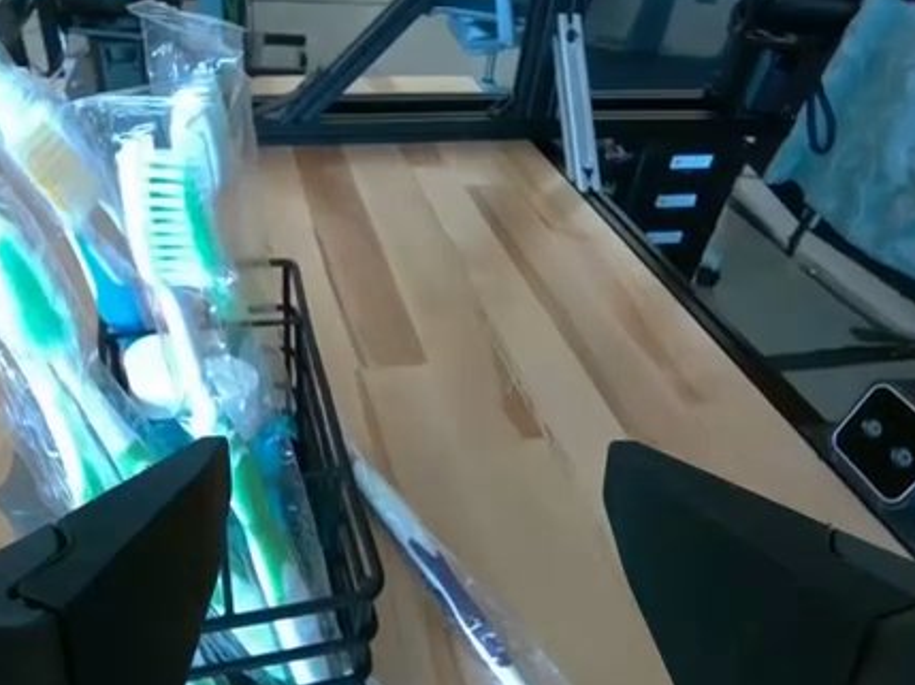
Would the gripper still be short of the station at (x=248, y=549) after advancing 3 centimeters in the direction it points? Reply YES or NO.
YES.
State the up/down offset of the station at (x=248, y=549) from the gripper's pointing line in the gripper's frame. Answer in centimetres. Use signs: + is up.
-5.8
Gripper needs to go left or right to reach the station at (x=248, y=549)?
left
